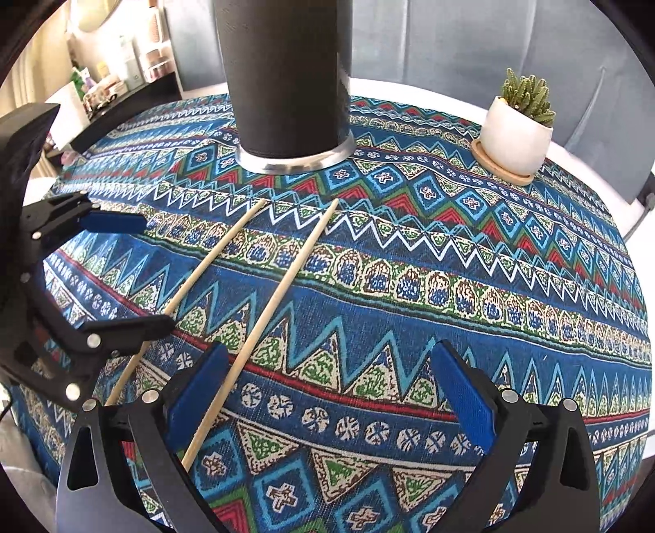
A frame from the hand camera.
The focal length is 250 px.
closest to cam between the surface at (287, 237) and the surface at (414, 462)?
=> surface at (414, 462)
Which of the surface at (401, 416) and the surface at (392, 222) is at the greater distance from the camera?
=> surface at (392, 222)
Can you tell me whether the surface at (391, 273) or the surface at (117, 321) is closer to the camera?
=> surface at (117, 321)
